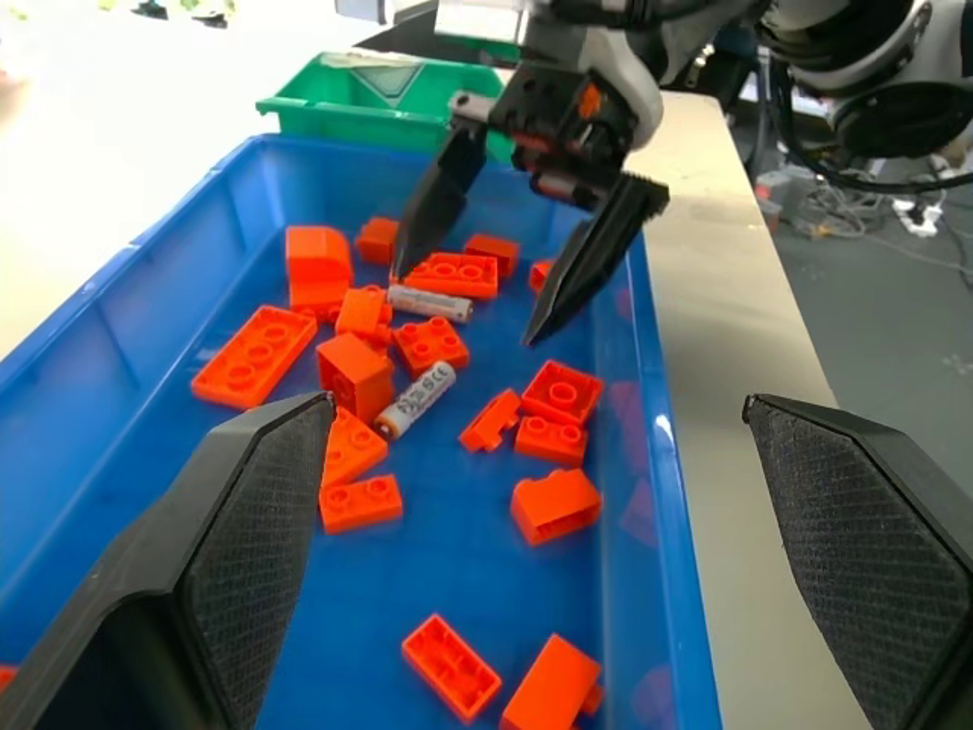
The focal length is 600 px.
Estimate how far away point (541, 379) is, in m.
0.282
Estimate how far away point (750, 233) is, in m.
0.454
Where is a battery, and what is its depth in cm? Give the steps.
Position in the image: (397, 418)
Edge pixels: (380, 434), (451, 367)
Span in the image = √((451 - 380)² + (434 - 367)²) = 98 px
Actual span ≈ 4.5 cm
Depth = focal length × actual span / span in the image = 600 × 4.5 / 98 = 27.6 cm
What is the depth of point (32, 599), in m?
0.198
